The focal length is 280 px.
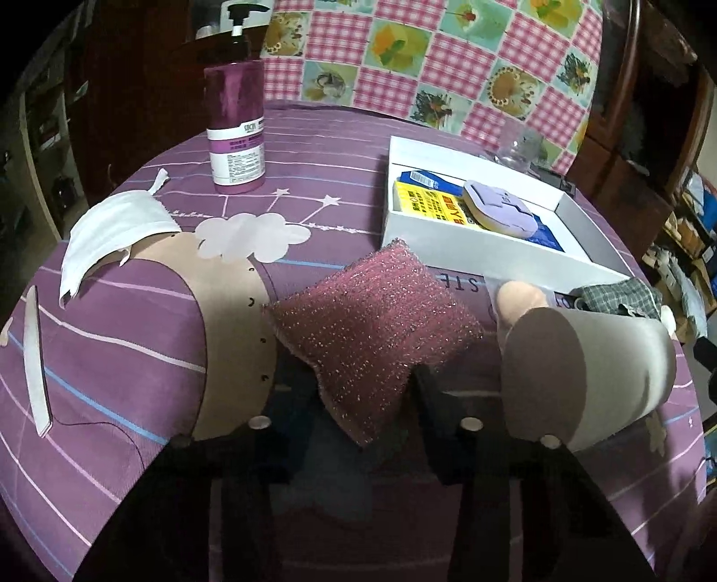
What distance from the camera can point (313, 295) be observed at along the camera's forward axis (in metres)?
0.124

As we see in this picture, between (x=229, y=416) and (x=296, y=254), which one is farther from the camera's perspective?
(x=296, y=254)

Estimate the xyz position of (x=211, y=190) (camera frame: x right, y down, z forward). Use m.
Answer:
(-0.157, -0.112, 0.233)

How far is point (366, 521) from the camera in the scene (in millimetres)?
87

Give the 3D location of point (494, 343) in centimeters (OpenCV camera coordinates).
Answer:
(8.0, 2.7, 15.6)

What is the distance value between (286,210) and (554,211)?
373 mm

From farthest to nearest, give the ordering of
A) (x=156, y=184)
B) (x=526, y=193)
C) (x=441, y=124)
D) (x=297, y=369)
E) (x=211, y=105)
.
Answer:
(x=441, y=124)
(x=526, y=193)
(x=156, y=184)
(x=211, y=105)
(x=297, y=369)

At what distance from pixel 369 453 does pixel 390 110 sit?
0.623 m

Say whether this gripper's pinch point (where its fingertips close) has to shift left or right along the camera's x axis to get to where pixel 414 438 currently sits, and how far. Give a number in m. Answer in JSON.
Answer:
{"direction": "right", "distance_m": 0.023}

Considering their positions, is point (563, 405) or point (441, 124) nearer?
point (563, 405)

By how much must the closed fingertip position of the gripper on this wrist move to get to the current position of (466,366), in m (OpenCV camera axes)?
(0.058, 0.002, 0.014)

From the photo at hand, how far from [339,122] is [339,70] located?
0.496 feet

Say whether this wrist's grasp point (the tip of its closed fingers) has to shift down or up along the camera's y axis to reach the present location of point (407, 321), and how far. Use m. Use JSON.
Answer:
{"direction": "up", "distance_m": 0.025}

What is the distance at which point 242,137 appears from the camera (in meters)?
0.193

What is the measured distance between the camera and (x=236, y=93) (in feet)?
0.530

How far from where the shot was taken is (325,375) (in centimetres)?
10.8

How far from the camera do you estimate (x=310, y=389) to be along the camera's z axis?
0.093 m

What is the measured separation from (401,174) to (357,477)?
0.300m

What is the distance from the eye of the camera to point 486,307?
175mm

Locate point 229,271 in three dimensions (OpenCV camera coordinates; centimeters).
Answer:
(-9.0, -1.9, 16.6)

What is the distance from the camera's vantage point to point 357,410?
103 mm

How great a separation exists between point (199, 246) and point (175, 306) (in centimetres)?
5.8

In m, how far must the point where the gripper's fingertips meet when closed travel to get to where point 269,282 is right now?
0.083

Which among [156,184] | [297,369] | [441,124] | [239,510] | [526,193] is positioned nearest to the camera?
[239,510]

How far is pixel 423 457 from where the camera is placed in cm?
10.9

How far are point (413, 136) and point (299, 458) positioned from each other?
0.517m

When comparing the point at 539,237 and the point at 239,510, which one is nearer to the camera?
the point at 239,510
